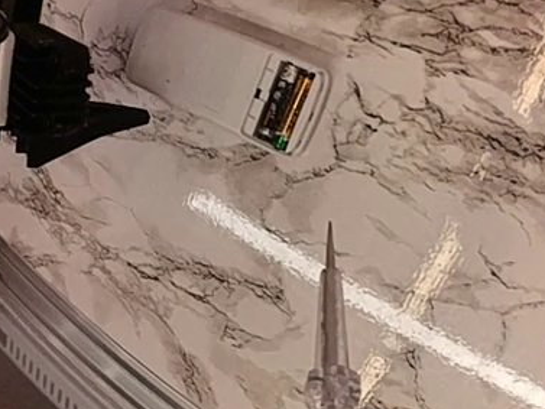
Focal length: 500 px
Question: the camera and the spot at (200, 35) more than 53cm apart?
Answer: No

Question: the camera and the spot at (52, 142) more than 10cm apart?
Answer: Yes

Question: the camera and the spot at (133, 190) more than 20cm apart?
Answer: Yes

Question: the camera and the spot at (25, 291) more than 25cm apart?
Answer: Yes

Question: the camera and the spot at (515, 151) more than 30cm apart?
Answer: No

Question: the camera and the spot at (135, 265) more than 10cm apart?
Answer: Yes

